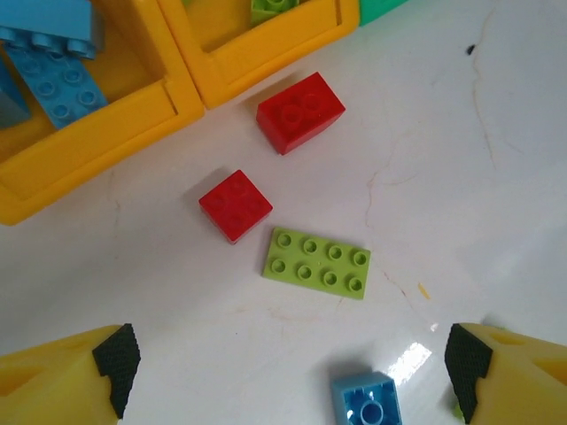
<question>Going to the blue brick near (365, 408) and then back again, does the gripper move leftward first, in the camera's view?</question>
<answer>No</answer>
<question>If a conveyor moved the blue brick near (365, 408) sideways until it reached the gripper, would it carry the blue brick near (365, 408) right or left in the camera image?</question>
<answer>Left</answer>
